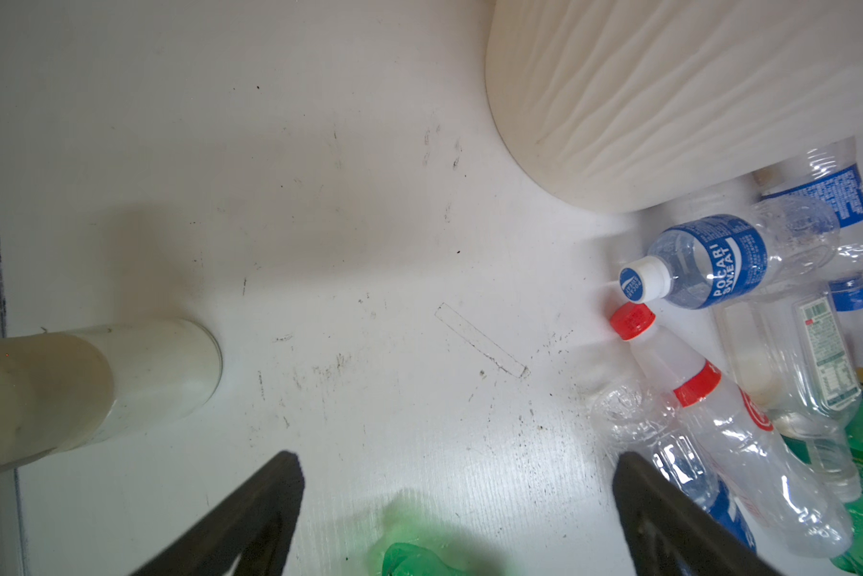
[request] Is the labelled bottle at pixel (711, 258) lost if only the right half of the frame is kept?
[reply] no
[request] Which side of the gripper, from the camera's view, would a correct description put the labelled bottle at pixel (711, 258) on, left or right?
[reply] right
